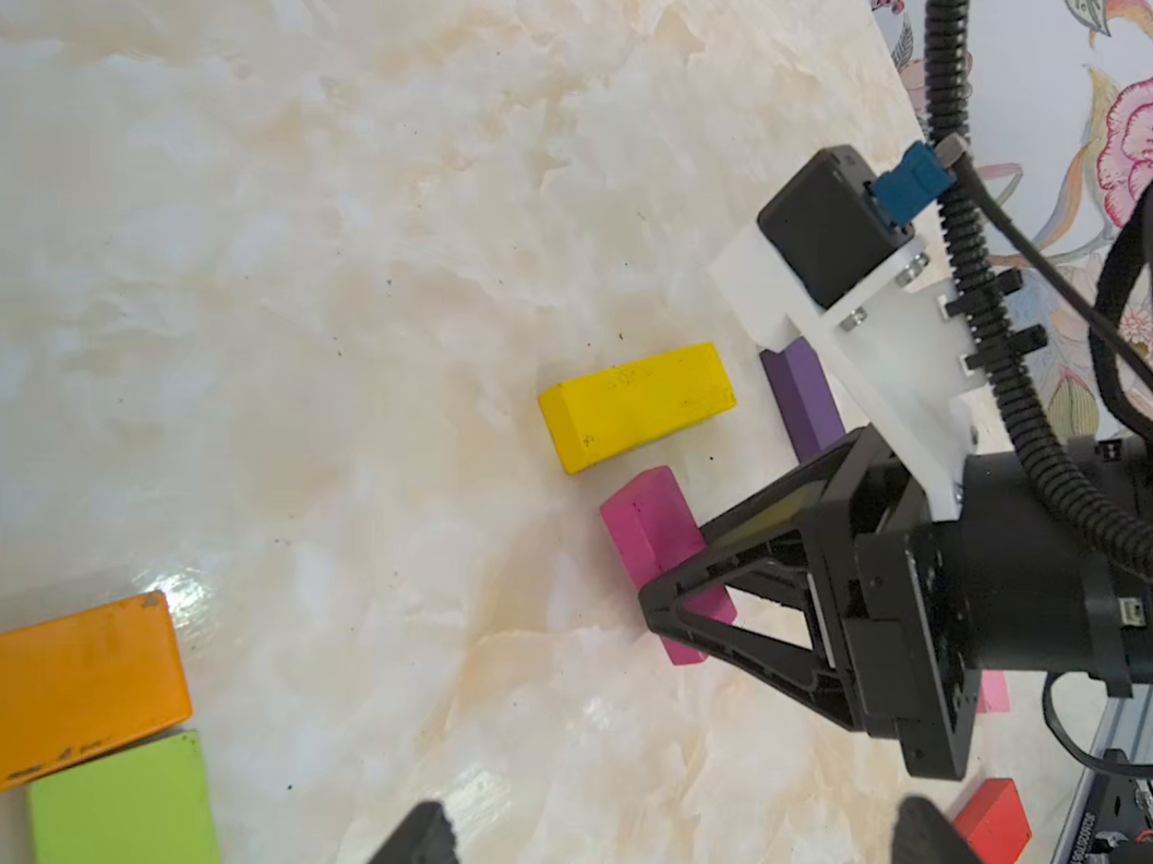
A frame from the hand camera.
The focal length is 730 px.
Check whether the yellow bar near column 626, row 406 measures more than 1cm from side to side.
Yes.
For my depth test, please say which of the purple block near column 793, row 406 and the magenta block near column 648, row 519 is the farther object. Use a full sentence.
Of the purple block near column 793, row 406 and the magenta block near column 648, row 519, the one with the larger depth is the purple block.
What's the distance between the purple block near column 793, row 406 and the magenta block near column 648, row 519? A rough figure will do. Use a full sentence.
The segment joining the purple block near column 793, row 406 and the magenta block near column 648, row 519 has a length of 14cm.
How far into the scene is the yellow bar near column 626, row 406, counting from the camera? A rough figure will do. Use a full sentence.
In this image, the depth of the yellow bar near column 626, row 406 is roughly 28cm.
